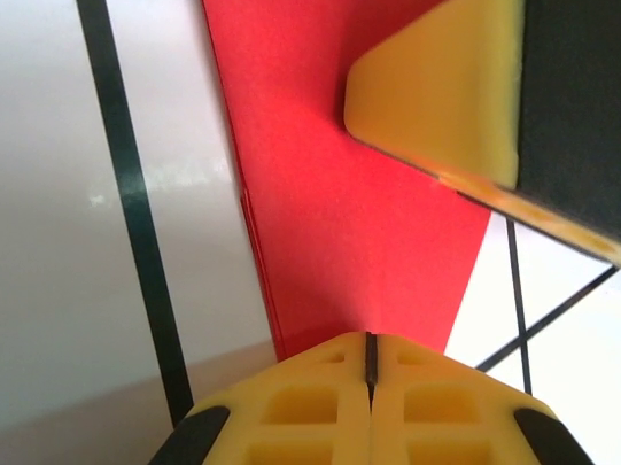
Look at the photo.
Straight-line distance, gripper fingertips to the red sheet near <365, 246> in metres?
0.023 m
